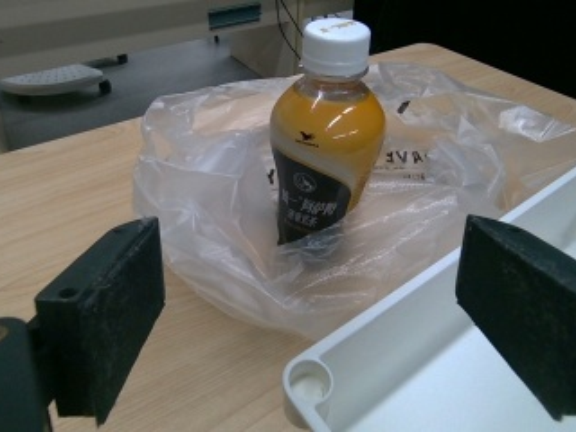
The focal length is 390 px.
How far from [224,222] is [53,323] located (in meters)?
0.147

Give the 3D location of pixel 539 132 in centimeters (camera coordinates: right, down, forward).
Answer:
(18.8, -6.3, 30.0)

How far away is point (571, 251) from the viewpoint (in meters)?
0.305

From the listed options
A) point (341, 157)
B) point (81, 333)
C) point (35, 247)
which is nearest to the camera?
point (81, 333)

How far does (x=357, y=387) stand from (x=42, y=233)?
0.262m

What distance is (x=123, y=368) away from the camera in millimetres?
77

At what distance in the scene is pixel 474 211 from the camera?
20.7 centimetres

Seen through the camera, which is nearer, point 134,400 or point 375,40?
point 134,400

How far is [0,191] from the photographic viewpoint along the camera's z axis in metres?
0.333

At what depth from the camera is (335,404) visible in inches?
7.24

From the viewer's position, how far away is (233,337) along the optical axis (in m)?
0.243

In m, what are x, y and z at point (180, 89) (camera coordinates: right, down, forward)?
(-0.491, -0.580, 1.763)

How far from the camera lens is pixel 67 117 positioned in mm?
1555

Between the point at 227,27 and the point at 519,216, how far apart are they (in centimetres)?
141.8

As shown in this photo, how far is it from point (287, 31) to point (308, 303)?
1.601 m

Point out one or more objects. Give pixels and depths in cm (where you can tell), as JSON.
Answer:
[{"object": "bottle", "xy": [324, 126], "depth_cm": 18.0}, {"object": "crumpled clear bag", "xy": [220, 206]}]

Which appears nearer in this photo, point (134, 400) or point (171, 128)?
point (134, 400)

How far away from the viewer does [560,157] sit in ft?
0.967
